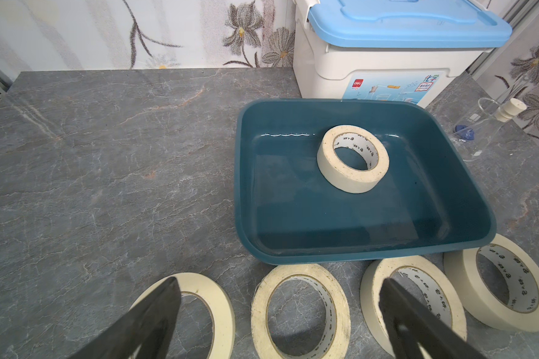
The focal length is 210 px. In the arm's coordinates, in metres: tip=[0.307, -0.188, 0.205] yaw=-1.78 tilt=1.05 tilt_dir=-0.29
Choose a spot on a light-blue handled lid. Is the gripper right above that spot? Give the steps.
Light-blue handled lid: at (434, 20)
Where the gripper would land: (259, 304)
Offset right in the image ≈ 0.249 m
Offset up in the image ≈ 0.346 m
Image right, in the arm's axes = (cos(yaw), sin(yaw)) = (cos(-1.78), sin(-1.78)) = (-0.208, -0.978)
Image up, in the arm's axes = (-sin(yaw), cos(yaw)) = (0.978, -0.208)
Move = offset right × image right + offset up × image up = 0.249 × (-0.208, -0.978) + 0.346 × (0.978, -0.208) = (0.287, -0.315) m
New position = tip + move = (0.307, -0.188) + (0.287, -0.315) = (0.594, -0.503) m
Length of the move = √(0.287² + (-0.315)²) = 0.426 m
Lined up (within 0.02 m)? 0.426 ≥ 0.02, so no
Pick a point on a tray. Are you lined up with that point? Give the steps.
Tray: at (424, 212)
Where the gripper would land: (259, 304)
Offset right in the image ≈ 0.275 m
Offset up in the image ≈ 0.125 m
Image right, in the arm's axes = (cos(yaw), sin(yaw)) = (cos(-1.78), sin(-1.78)) = (-0.208, -0.978)
Image up, in the arm's axes = (-sin(yaw), cos(yaw)) = (0.978, -0.208)
Move = offset right × image right + offset up × image up = 0.275 × (-0.208, -0.978) + 0.125 × (0.978, -0.208) = (0.065, -0.295) m
New position = tip + move = (0.307, -0.188) + (0.065, -0.295) = (0.372, -0.483) m
Length of the move = √(0.065² + (-0.295)²) = 0.302 m
Lined up (within 0.02 m)? 0.302 ≥ 0.02, so no
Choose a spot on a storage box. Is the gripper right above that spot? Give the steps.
Storage box: at (383, 45)
Where the gripper would land: (259, 304)
Offset right in the image ≈ 0.154 m
Offset up in the image ≈ 0.282 m
Image right, in the arm's axes = (cos(yaw), sin(yaw)) = (cos(-1.78), sin(-1.78)) = (-0.208, -0.978)
Image up, in the arm's axes = (-sin(yaw), cos(yaw)) = (0.978, -0.208)
Move = offset right × image right + offset up × image up = 0.154 × (-0.208, -0.978) + 0.282 × (0.978, -0.208) = (0.244, -0.209) m
New position = tip + move = (0.307, -0.188) + (0.244, -0.209) = (0.551, -0.397) m
Length of the move = √(0.244² + (-0.209)²) = 0.321 m
Lined up (within 0.02 m)? 0.321 ≥ 0.02, so no
